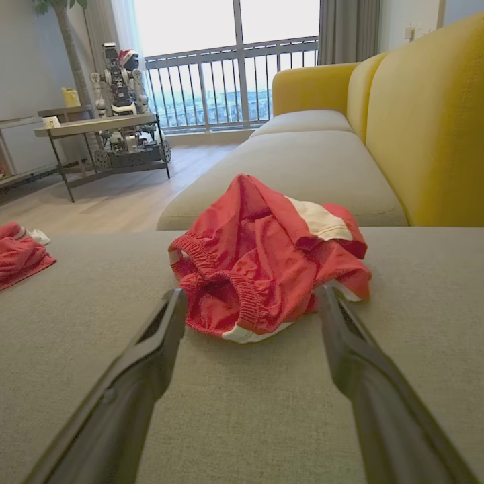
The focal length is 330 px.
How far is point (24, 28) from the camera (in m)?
2.801
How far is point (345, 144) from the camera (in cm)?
124.8
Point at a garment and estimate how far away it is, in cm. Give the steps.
Pixel: (269, 246)
Opposite edges: (180, 285), (352, 216)
Size in the image = sqrt((352 - 180)^2 + (285 - 216)^2) = 185 px
Actual size: about 19.3 cm
Depth = focal length * actual size / size in the image = 330 * 19.3 / 185 = 34.4 cm
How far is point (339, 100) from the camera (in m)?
2.609
